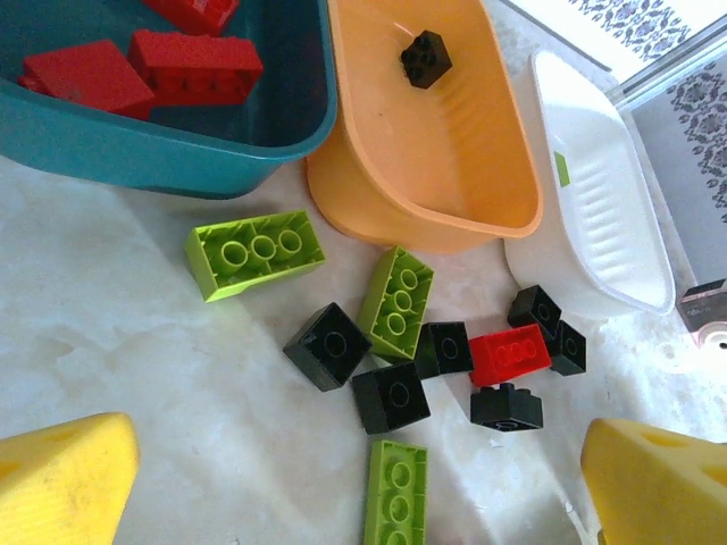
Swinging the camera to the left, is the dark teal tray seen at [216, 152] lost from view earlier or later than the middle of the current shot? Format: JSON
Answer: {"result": "later"}
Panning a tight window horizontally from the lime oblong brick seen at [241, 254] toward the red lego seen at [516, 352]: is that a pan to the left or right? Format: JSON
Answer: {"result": "right"}
